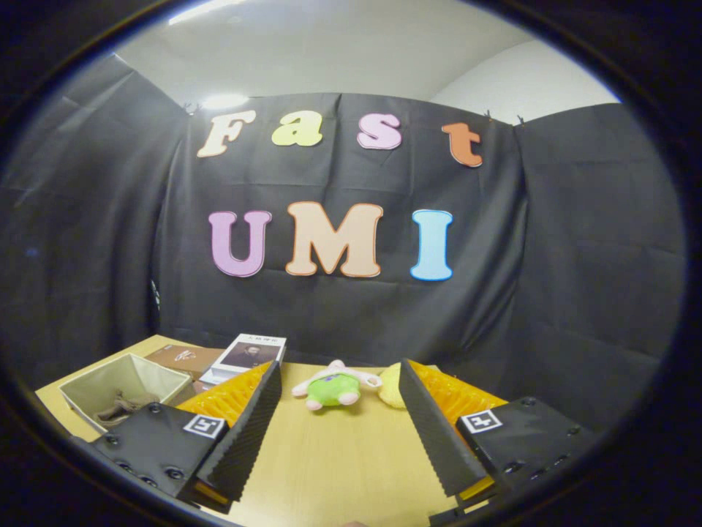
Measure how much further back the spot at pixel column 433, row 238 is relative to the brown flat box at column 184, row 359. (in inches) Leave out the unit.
15.6
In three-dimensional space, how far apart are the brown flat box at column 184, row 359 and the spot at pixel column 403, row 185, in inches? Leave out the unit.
41.1
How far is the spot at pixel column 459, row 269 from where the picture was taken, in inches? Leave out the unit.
35.8
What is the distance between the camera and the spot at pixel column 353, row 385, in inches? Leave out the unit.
19.6
